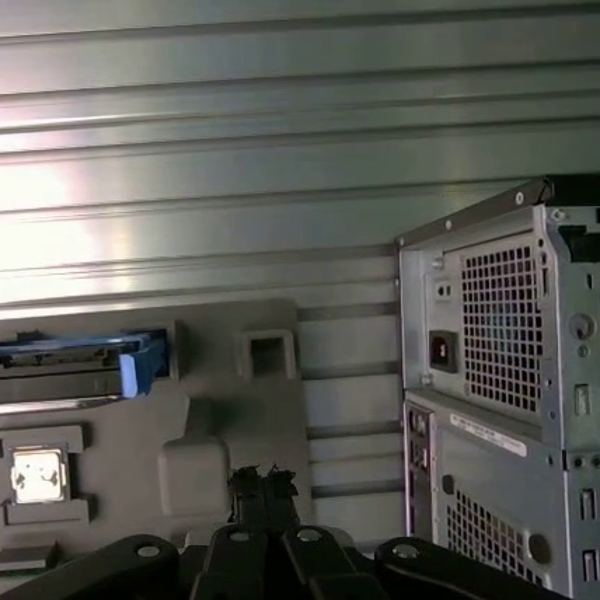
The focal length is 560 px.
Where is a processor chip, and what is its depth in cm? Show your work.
Pixel: (39, 468)
Edges: (11, 475), (66, 475)
Size in pixels = 66 − 11 = 55 px
Actual size ≈ 3.4 cm
Distance from the camera = focal length × actual size / size in pixels = 560 × 3.4 / 55 = 34.6 cm
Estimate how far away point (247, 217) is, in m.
0.376
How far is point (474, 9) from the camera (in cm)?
38.2
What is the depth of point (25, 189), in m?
0.374
